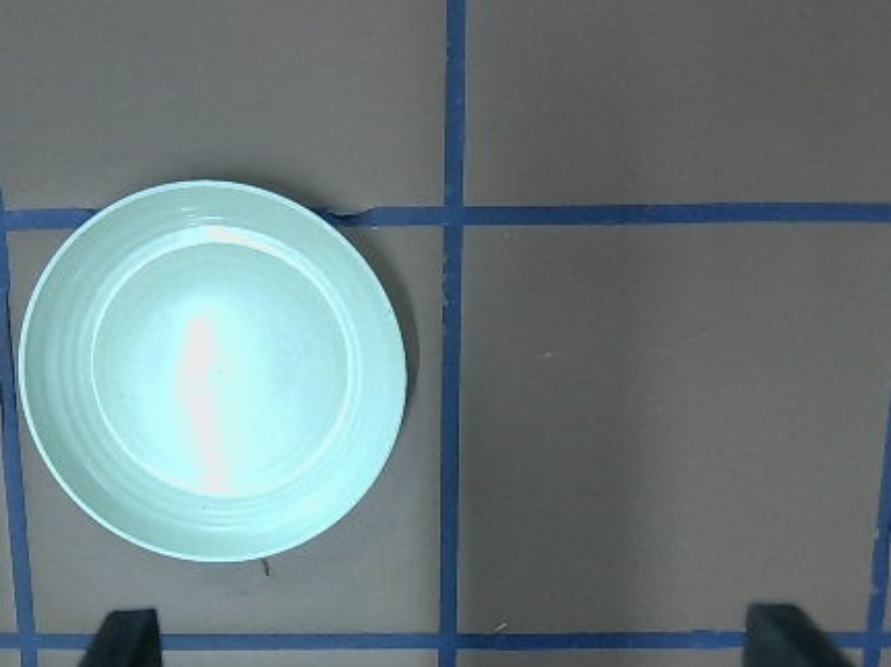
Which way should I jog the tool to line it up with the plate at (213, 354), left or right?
Left
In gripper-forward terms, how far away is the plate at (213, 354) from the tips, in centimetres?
35.2 cm
